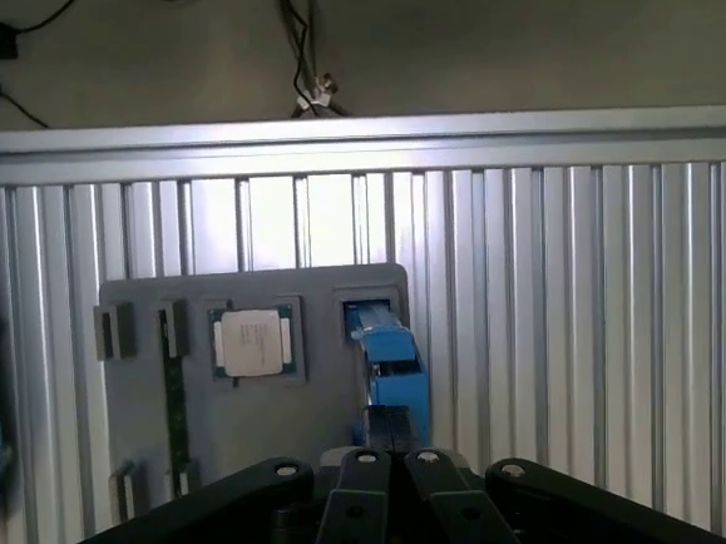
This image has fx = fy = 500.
1. Depth estimate for the disk @ column 389, row 352, please. [centimeters]
The camera is 17.1 cm from the disk @ column 389, row 352.
2. In the actual world, the disk @ column 389, row 352 is how far from the small square silver processor chip @ column 251, row 342 (centimeters)?
Close to 16.3 cm.
3. What's the camera-distance offset of the surface at column 408, row 88 beyond the surface at column 255, row 218 (centimeters)?
The gap is 81.0 cm.
4. How far off is the small square silver processor chip @ column 251, row 342 from whoever took this picture (centimeters)?
It's 31.2 cm away.
5. Tell me the distance between the camera and the surface at column 38, row 390. [centimeters]
33.1 cm or so.
6. Give me the depth of the surface at column 1, row 532. [centimeters]
That's 33.4 cm.
7. How far off is the surface at column 102, row 450 from whoever took this picture (centimeters)?
The camera is 33.3 cm from the surface at column 102, row 450.
8. In this image, is the surface at column 138, row 404 over 17 cm away from the camera? (yes/no)
yes
